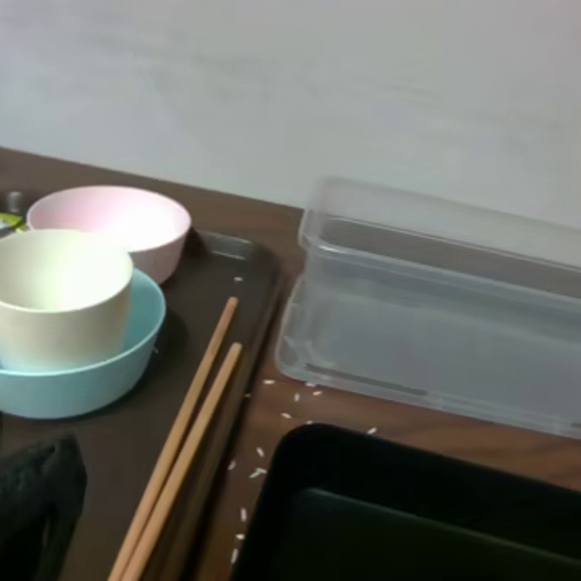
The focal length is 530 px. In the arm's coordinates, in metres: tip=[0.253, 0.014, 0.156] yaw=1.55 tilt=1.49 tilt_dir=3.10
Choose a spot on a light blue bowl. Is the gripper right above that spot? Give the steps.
Light blue bowl: pixel (33, 394)
Where the gripper would land: below the picture
Offset right in the picture ~ -0.143 m
Offset up in the picture ~ 0.147 m
Picture right, in the arm's axes = (cos(yaw), sin(yaw)) = (cos(1.55), sin(1.55)) = (0.021, 1.000)
Picture up, in the arm's axes = (-sin(yaw), cos(yaw)) = (-1.000, 0.021)
Move = offset right * picture right + offset up * picture up = -0.143 * (0.021, 1.000) + 0.147 * (-1.000, 0.021) = (-0.150, -0.140) m
New position = tip + move = (0.253, 0.014) + (-0.150, -0.140) = (0.103, -0.126) m
Distance to move = sqrt((-0.150)**2 + (-0.140)**2) = 0.205 m
Lined up (within 0.02 m)? 0.205 >= 0.02, so no
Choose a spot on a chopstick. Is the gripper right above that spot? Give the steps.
Chopstick: pixel (179, 428)
Where the gripper would land: below the picture
Offset right in the picture ~ -0.067 m
Offset up in the picture ~ 0.158 m
Picture right, in the arm's axes = (cos(yaw), sin(yaw)) = (cos(1.55), sin(1.55)) = (0.021, 1.000)
Picture up, in the arm's axes = (-sin(yaw), cos(yaw)) = (-1.000, 0.021)
Move = offset right * picture right + offset up * picture up = -0.067 * (0.021, 1.000) + 0.158 * (-1.000, 0.021) = (-0.159, -0.064) m
New position = tip + move = (0.253, 0.014) + (-0.159, -0.064) = (0.094, -0.050) m
Distance to move = sqrt((-0.159)**2 + (-0.064)**2) = 0.171 m
Lined up (within 0.02 m)? 0.171 >= 0.02, so no
